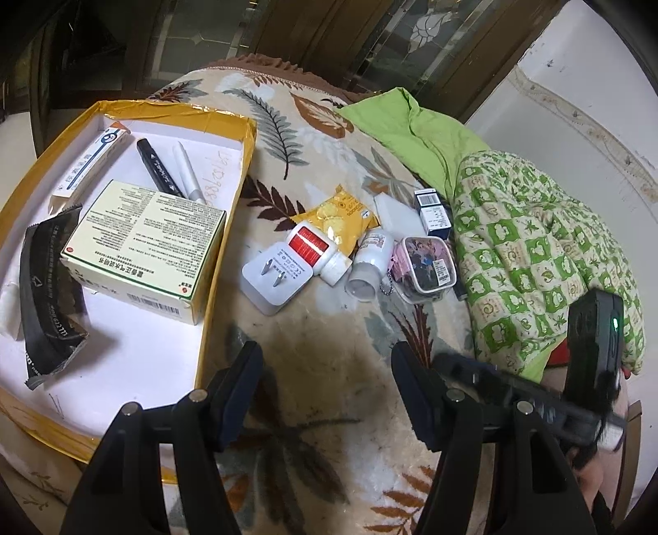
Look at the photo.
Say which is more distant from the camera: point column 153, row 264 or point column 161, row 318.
Point column 161, row 318
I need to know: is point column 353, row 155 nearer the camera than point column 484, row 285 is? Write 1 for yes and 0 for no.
0
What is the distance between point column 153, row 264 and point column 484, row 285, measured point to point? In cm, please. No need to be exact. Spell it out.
Thirty-five centimetres
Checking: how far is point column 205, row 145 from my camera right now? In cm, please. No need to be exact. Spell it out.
Twenty-four centimetres
